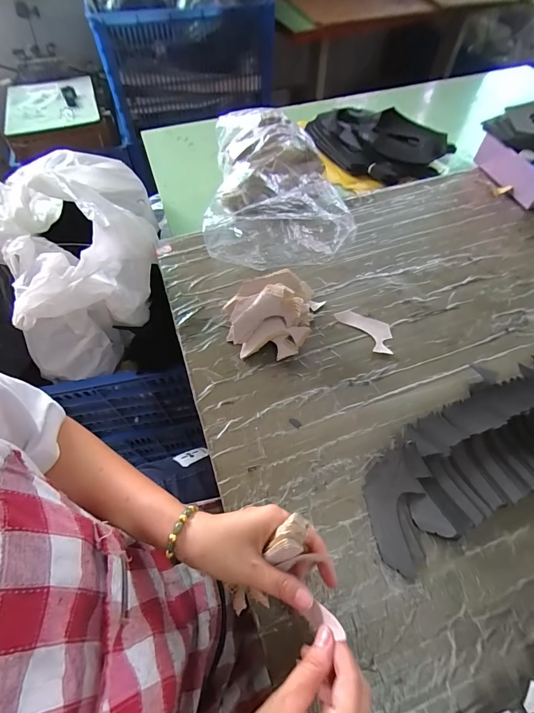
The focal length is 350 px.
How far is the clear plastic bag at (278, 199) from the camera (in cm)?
63.6
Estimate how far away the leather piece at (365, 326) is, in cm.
51.7
